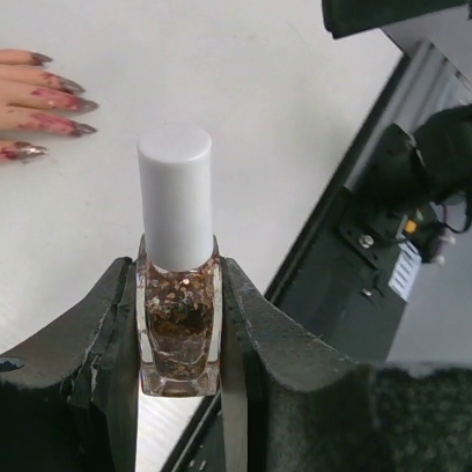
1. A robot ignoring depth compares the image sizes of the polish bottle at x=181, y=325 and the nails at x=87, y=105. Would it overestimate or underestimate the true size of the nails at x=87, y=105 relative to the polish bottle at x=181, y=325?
underestimate
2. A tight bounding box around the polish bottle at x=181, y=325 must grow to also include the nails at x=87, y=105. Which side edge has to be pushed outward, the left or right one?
left
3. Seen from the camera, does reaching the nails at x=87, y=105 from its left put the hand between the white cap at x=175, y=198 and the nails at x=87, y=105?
no
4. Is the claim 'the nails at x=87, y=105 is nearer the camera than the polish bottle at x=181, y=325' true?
no
